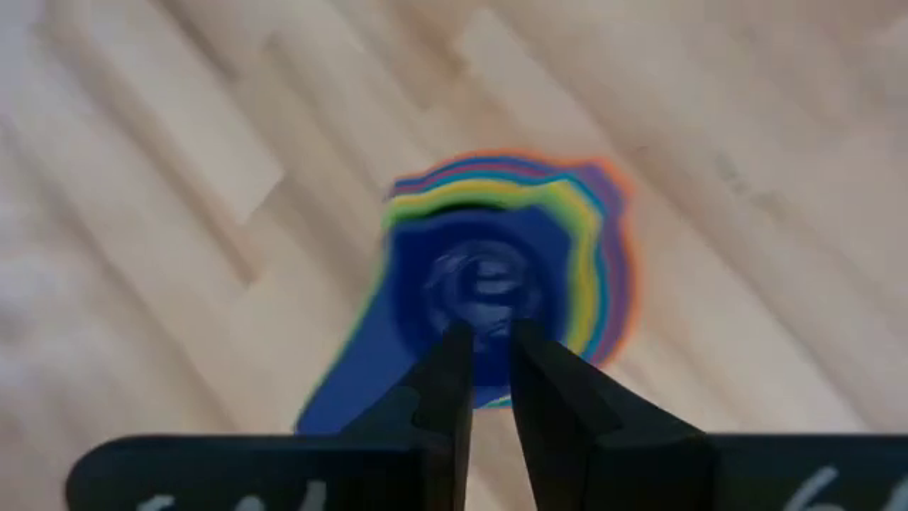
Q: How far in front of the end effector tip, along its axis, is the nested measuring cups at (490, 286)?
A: 0.026m
